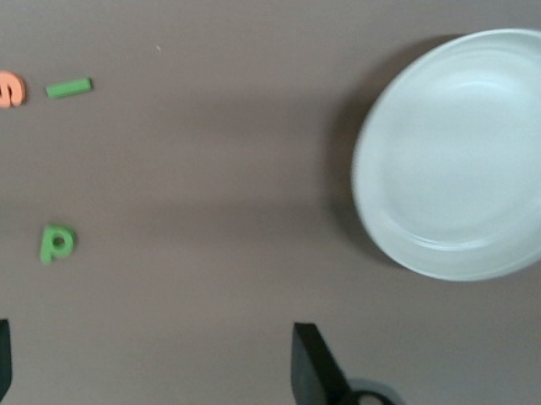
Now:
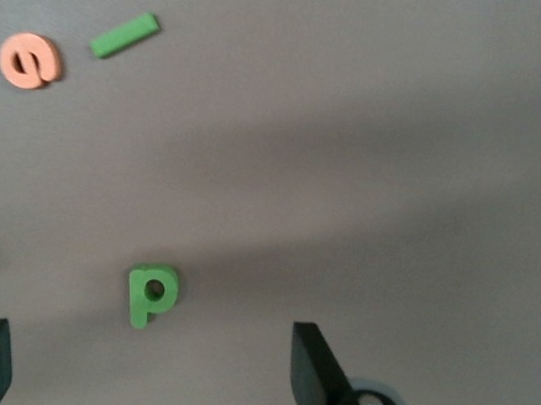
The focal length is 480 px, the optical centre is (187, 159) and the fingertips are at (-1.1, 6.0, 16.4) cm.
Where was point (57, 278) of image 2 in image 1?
out of view
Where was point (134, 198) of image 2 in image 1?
[56, 184]
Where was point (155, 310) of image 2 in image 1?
[57, 255]
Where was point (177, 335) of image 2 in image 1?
[68, 272]
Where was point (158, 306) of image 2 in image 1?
[60, 253]
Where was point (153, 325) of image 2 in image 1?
[55, 264]
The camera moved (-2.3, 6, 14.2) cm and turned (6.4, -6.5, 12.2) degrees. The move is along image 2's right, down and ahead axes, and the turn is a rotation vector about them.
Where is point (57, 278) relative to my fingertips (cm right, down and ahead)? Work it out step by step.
Match in image 1: out of view, so can't triangulate
Depth by eye ≈ 24.8 cm
Right of the camera = (x - centre x) · depth / focal length = (57 - 187) · 24.8 / 480 = -6.7 cm
Down from the camera = (y - centre y) · depth / focal length = (278 - 159) · 24.8 / 480 = 6.1 cm
From the fingertips = (right, down, depth) - fingertips = (-6.7, 6.1, 24.8) - (-1.1, 6.0, 16.4) = (-5.6, 0.1, 8.4) cm
Between the fingers? no
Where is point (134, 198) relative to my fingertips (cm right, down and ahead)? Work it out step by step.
Match in image 1: (56, 184)
Lens distortion: small
With the camera's turn undone = (56, 184) rotated by (-6.4, 6.5, -12.2) degrees = (125, 258)
Parallax in y = 258 - 198 = 60 px
Pixels from centre = 258 - 159 = 99 px
Depth = (focal length · move down - pixels from centre · move ahead) / parallax = (480 · 6 - 99 · 14.2) / 60 = (2880 - 1405.8) / 60 = 1474.2 / 60 = 24.6 cm
Right of the camera = (x - centre x) · depth / focal length = (134 - 187) · 24.6 / 480 = -2.7 cm
Down from the camera = (y - centre y) · depth / focal length = (198 - 159) · 24.6 / 480 = 2.0 cm
From the fingertips = (right, down, depth) - fingertips = (-2.7, 2.0, 24.6) - (-1.1, 6.0, 16.4) = (-1.6, -4.0, 8.2) cm
Between the fingers? no
